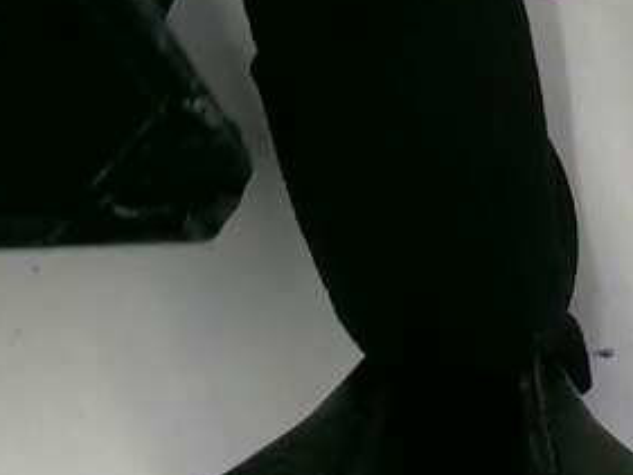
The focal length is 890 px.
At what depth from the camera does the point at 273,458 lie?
9.8 cm

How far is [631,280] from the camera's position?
144 millimetres

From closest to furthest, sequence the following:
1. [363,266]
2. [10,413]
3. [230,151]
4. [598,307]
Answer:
[230,151] → [363,266] → [598,307] → [10,413]

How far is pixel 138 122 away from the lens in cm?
8.7

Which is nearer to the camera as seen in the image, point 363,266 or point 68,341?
point 363,266

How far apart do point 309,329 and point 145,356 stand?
0.097 feet

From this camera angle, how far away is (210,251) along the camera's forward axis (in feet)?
0.507

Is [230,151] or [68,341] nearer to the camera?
[230,151]

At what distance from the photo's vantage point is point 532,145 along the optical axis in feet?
0.389

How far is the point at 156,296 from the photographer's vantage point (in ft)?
0.522

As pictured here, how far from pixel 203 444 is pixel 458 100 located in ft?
0.285

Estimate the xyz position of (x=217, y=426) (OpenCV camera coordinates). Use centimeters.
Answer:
(-1.7, 3.4, 16.6)

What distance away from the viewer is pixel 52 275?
0.161m

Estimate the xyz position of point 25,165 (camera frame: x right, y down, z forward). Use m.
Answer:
(-0.025, -0.006, 0.085)

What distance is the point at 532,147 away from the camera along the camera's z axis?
11.9cm

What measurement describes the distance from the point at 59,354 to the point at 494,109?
0.093 metres
